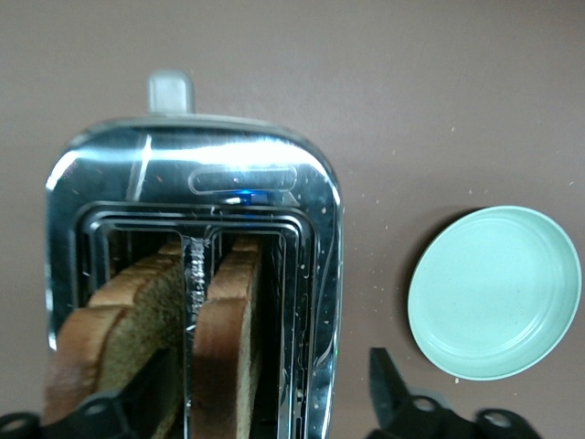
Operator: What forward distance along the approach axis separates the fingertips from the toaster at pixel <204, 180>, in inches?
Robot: 0.6
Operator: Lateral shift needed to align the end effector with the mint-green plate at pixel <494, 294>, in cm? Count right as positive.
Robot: 23.8
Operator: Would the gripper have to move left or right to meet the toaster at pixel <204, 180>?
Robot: left
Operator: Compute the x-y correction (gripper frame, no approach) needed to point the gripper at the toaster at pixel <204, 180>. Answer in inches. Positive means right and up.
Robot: [-1.3, 3.2]
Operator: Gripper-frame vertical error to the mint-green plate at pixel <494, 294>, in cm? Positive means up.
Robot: -4.0
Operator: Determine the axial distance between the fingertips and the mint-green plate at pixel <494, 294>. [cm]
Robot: 23.5
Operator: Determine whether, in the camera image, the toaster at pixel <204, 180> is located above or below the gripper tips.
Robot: above
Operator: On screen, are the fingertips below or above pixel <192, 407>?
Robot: above
